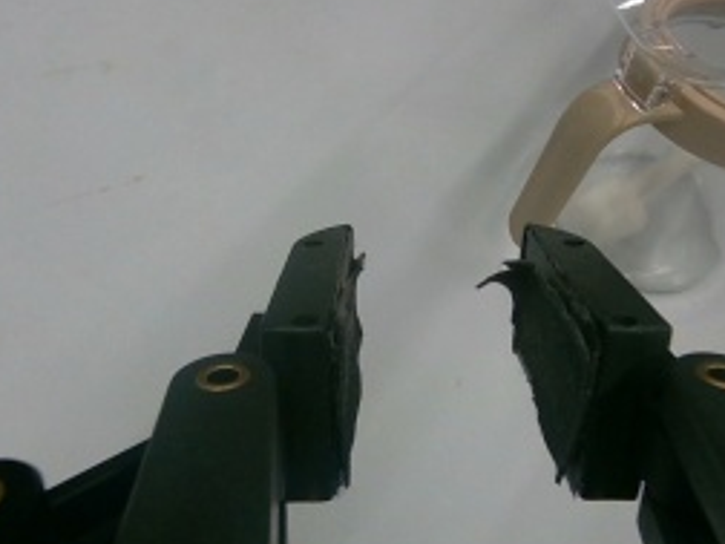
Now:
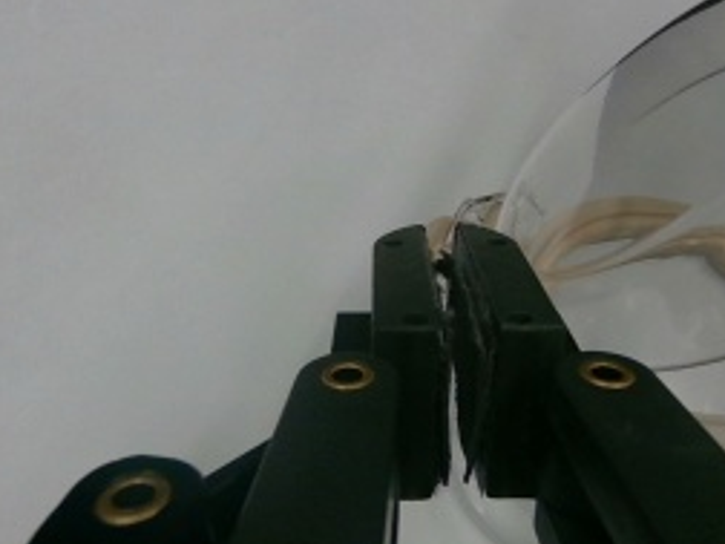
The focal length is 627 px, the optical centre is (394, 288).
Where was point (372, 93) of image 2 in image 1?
[533, 14]
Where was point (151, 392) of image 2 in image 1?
[323, 204]
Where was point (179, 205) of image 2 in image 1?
[359, 70]
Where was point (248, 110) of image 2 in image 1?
[424, 8]
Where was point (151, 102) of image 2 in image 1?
out of view
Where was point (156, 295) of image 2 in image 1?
[334, 133]
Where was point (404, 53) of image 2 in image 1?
out of view
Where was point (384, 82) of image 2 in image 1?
[545, 6]
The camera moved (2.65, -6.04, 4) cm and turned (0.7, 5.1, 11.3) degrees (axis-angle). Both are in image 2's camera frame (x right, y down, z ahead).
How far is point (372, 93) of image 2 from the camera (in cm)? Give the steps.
Same point in image 1: (533, 14)
Lens distortion: small
With the camera's turn undone = (533, 14) rotated by (-0.7, -5.1, -11.3) degrees = (421, 10)
Parallax in y = 10 - 93 = -83 px
Pixels from centre = 10 - 288 = -278 px
Depth = (focal length × move down - pixels from centre × move ahead) / parallax = (627 × (-6.04) - (-278) × 4) / (-83) = (-3787.08 - (-1112)) / (-83) = -2675.08 / (-83) = 32.2 cm
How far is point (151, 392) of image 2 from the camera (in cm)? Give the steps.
Same point in image 1: (323, 204)
Lens distortion: small
With the camera's turn undone = (323, 204) rotated by (-0.7, -5.1, -11.3) degrees = (252, 232)
Parallax in y = 232 - 392 = -160 px
Pixels from centre = 232 - 288 = -56 px
Depth = (focal length × move down - pixels from centre × move ahead) / parallax = (627 × (-6.04) - (-56) × 4) / (-160) = (-3787.08 - (-224)) / (-160) = -3563.08 / (-160) = 22.3 cm
